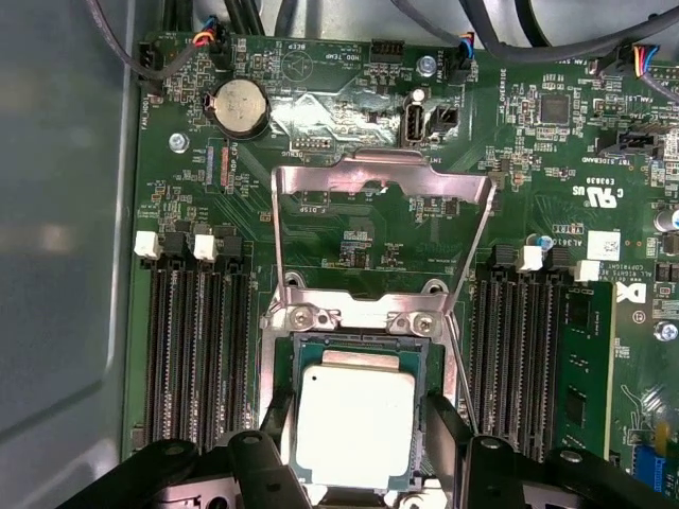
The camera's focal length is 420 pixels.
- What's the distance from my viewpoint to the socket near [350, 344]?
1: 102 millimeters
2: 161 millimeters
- 2
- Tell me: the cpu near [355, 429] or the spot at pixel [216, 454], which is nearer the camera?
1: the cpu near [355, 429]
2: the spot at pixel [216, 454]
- 2
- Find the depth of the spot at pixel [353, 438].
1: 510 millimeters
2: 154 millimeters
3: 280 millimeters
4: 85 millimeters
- 2
